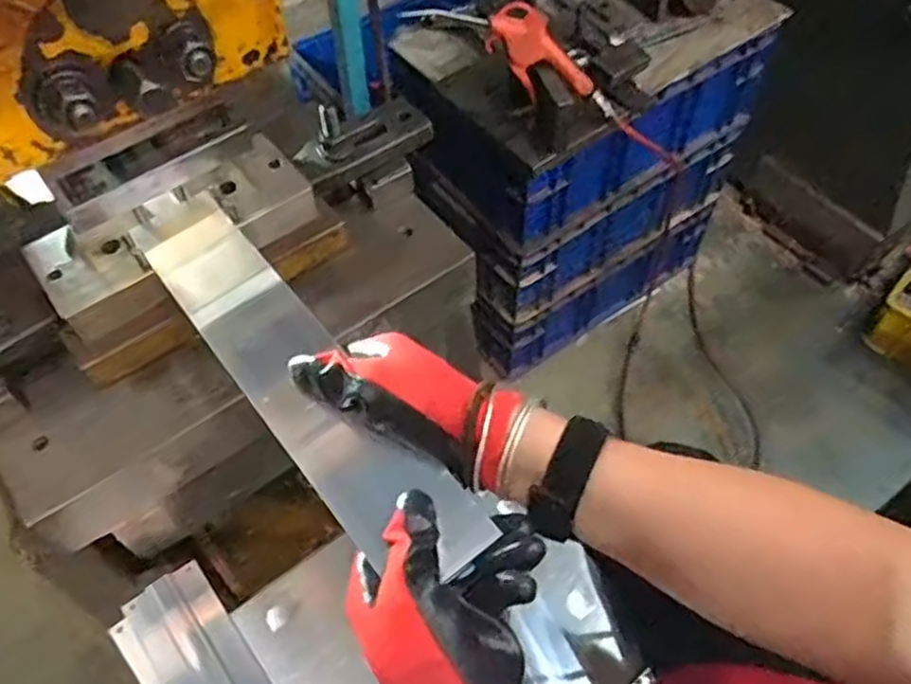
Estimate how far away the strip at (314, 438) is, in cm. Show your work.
Edge pixels: (160, 243), (462, 564)
Actual size ≈ 26.5 cm
Size in pixels = √((462 - 160)² + (564 - 243)²) = 441 px
Focal length ≈ 740 px
Distance = focal length · actual size / size in pixels = 740 · 26.5 / 441 = 44.5 cm
